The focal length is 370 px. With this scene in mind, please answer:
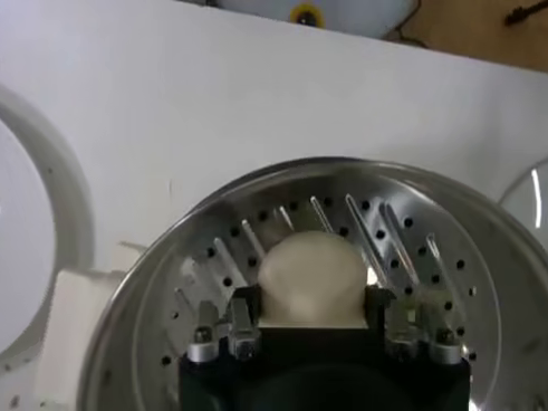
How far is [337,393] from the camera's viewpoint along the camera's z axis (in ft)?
0.403

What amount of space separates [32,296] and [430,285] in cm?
38.8

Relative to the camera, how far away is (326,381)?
129mm

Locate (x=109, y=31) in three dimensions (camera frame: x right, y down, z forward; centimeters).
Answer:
(-16.6, -17.6, 37.9)

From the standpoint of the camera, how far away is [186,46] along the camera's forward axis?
0.385 metres

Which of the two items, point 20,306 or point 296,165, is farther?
point 20,306

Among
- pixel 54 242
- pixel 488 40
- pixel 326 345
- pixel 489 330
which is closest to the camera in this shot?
pixel 326 345

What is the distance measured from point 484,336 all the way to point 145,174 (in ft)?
1.163

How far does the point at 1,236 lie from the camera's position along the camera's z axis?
1.285 ft

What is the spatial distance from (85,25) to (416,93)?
35.7 cm

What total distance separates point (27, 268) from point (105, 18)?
0.268m

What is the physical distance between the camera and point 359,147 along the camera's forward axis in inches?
15.94

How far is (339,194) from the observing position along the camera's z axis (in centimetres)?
26.3

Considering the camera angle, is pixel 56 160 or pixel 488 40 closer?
pixel 56 160

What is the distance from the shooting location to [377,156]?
0.406 meters

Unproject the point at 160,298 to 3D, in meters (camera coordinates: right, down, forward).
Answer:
(-0.081, 0.067, 0.266)

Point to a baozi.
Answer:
(310, 277)

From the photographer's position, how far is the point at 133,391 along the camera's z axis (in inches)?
10.27
